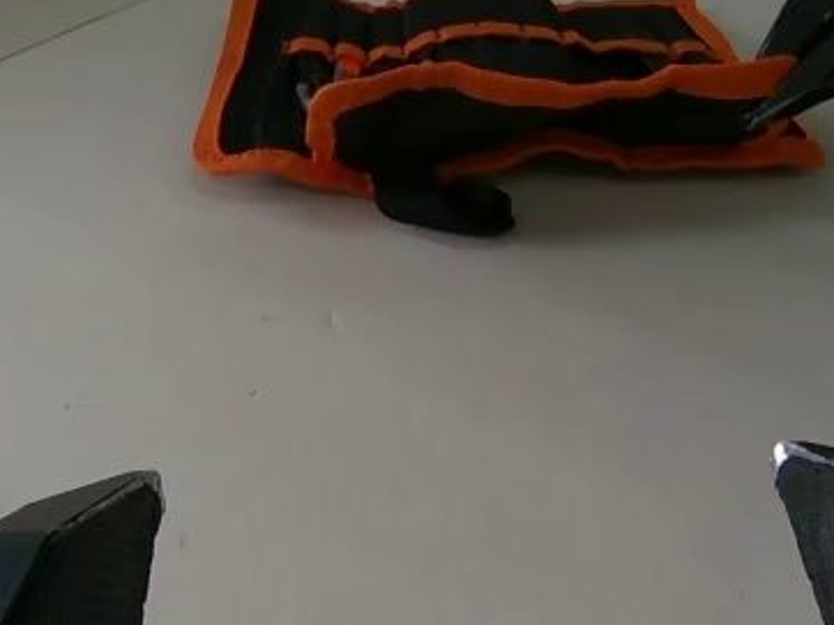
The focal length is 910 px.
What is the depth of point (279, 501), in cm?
18.0
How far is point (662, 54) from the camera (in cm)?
30.5
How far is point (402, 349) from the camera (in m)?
0.216
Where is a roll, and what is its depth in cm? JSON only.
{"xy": [501, 65], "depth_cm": 26.4}
